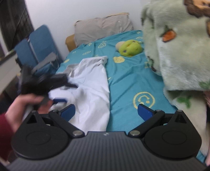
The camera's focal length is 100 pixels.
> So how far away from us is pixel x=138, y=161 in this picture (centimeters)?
3.4 centimeters from the camera.
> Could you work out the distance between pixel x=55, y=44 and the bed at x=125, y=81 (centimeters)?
Best guess: 136.5 centimeters.
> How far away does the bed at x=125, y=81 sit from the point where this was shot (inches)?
That's 15.0 inches.
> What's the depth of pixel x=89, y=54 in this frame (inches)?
That's 31.6 inches.
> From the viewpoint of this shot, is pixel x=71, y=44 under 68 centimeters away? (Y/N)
N
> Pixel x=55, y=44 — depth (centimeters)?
Its depth is about 127.2 centimeters.
